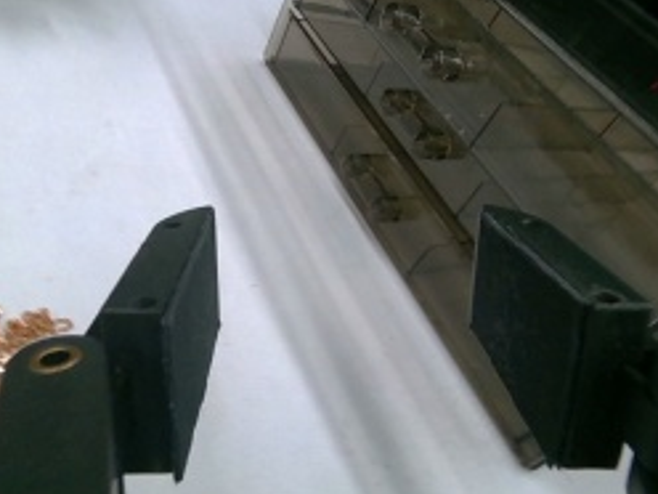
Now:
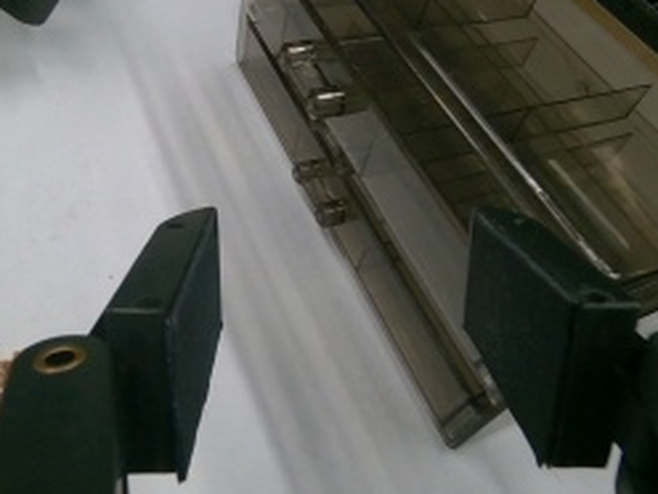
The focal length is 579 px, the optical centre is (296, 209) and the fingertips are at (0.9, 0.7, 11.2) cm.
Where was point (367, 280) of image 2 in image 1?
[423, 285]
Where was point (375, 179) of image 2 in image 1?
[482, 158]
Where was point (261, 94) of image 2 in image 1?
[295, 92]
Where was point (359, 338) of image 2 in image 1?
[416, 344]
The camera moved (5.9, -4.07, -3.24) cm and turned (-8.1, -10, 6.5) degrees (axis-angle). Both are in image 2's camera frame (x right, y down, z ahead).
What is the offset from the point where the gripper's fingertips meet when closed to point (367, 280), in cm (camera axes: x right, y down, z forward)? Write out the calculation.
Same point in image 1: (423, 285)
Lens distortion: small
Without the rotation = (423, 285) rotated by (8.1, 10, -6.5) degrees = (537, 183)
Disparity in x = 537 - 367 = 170 px
Pixels from centre = 537 - 296 = 241 px
Depth = (focal length * move right - pixels from centre * move ahead) / disparity = (579 * 5.9 - 241 * (-3.24)) / 170 = (3416.1 - (-780.84)) / 170 = 4196.94 / 170 = 24.7 cm
Right of the camera = (x - centre x) * depth / focal length = (367 - 296) * 24.7 / 579 = 3.0 cm
Down from the camera = (y - centre y) * depth / focal length = (280 - 209) * 24.7 / 579 = 3.0 cm
Offset = (right, down, depth) - fingertips = (3.0, 3.0, 24.7) - (0.9, 0.7, 11.2) = (2.1, 2.3, 13.5) cm
Between the fingers? no
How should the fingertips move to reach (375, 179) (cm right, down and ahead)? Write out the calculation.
Same point in image 1: (482, 158)
Lens distortion: small
Without the rotation = (482, 158) rotated by (8.1, 10, -6.5) degrees = (595, 37)
Disparity in x = 595 - 375 = 220 px
Pixels from centre = 595 - 296 = 299 px
Depth = (focal length * move right - pixels from centre * move ahead) / disparity = (579 * 5.9 - 299 * (-3.24)) / 220 = (3416.1 - (-968.76)) / 220 = 4384.86 / 220 = 19.9 cm
Right of the camera = (x - centre x) * depth / focal length = (375 - 296) * 19.9 / 579 = 2.7 cm
Down from the camera = (y - centre y) * depth / focal length = (179 - 209) * 19.9 / 579 = -1.0 cm
Offset = (right, down, depth) - fingertips = (2.7, -1.0, 19.9) - (0.9, 0.7, 11.2) = (1.8, -1.7, 8.7) cm
Between the fingers? no
